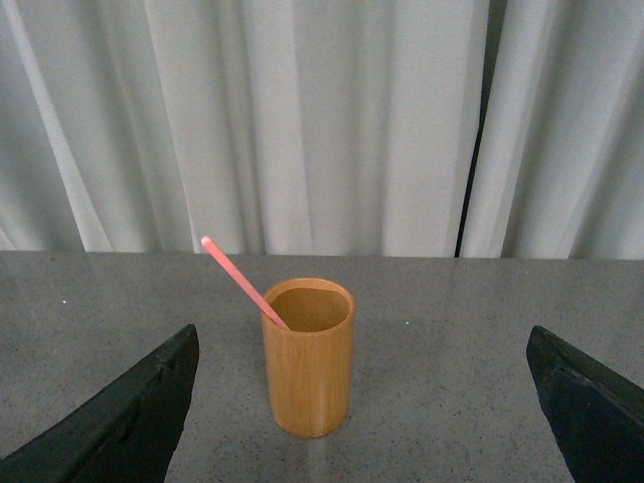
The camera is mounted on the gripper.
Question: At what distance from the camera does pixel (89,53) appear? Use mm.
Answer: The estimated depth of pixel (89,53) from the camera is 519 mm.

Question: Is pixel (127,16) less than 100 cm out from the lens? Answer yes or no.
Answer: Yes.

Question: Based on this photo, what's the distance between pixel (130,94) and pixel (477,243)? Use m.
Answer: Measured point to point, pixel (130,94) and pixel (477,243) are 0.57 m apart.

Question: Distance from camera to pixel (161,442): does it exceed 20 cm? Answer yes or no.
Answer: No.

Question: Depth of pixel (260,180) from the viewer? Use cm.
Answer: In camera coordinates, pixel (260,180) has a depth of 61 cm.

